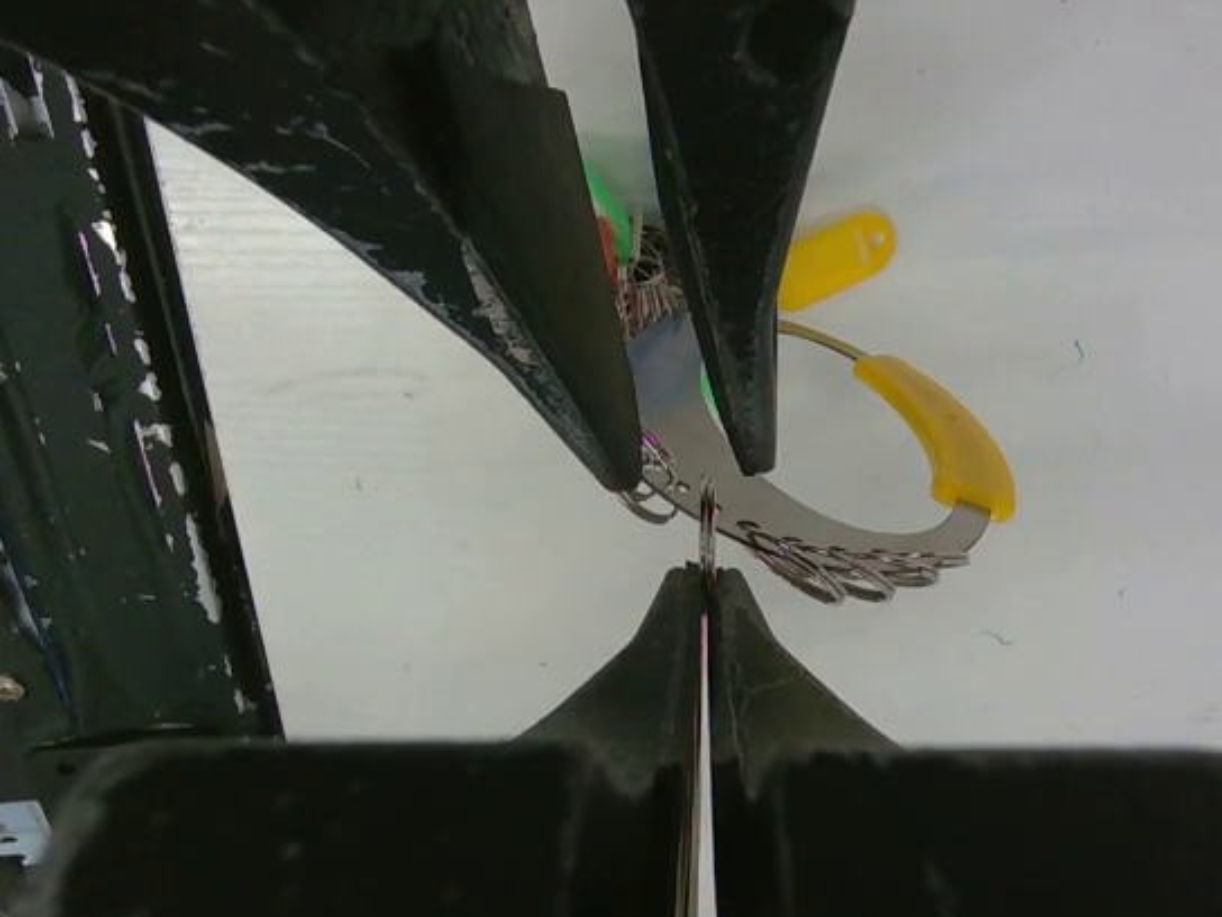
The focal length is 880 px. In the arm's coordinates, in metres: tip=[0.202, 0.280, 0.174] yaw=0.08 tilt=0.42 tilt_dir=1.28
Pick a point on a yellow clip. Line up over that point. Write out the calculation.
Yellow clip: at (850, 248)
Spot straight below the gripper: (632, 303)
Offset right in the picture ≈ 0.073 m
Offset up in the picture ≈ 0.016 m
Picture right, in the arm's axes = (cos(yaw), sin(yaw)) = (cos(0.08), sin(0.08)) = (0.997, 0.080)
Picture up, in the arm's axes = (-sin(yaw), cos(yaw)) = (-0.080, 0.997)
Move = offset right * picture right + offset up * picture up = 0.073 * (0.997, 0.080) + 0.016 * (-0.080, 0.997) = (0.072, 0.022) m
Target = tip + move = (0.202, 0.280) + (0.072, 0.022) = (0.274, 0.302) m
Distance to move = sqrt(0.072^2 + 0.022^2) = 0.075 m
Lined up before moving (within 0.02 m)? 0.075 >= 0.02, so no
